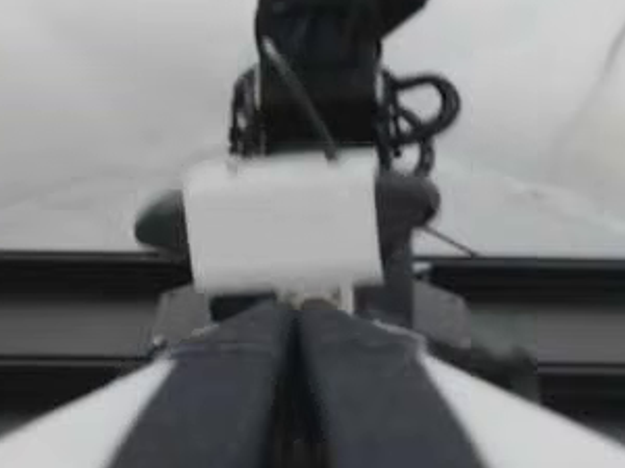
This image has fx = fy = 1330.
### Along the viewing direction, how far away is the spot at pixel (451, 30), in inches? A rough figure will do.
The depth is 34 inches.

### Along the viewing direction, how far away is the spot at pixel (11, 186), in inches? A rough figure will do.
The depth is 35 inches.

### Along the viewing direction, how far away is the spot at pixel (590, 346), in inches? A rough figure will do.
The depth is 30 inches.

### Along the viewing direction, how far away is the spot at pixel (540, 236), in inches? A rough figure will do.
The depth is 36 inches.

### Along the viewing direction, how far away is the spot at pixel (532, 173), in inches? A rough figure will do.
The depth is 36 inches.

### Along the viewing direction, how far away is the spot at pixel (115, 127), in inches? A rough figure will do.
The depth is 34 inches.

